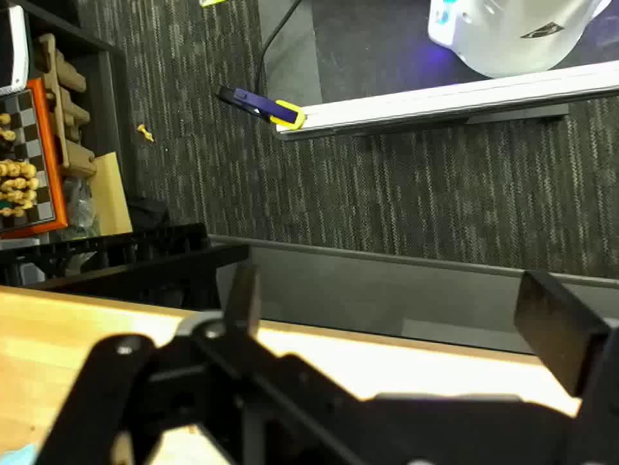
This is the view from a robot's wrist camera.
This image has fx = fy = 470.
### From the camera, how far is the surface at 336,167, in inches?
Around 60.5 in.

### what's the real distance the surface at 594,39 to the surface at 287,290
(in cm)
Around 120.4 cm.

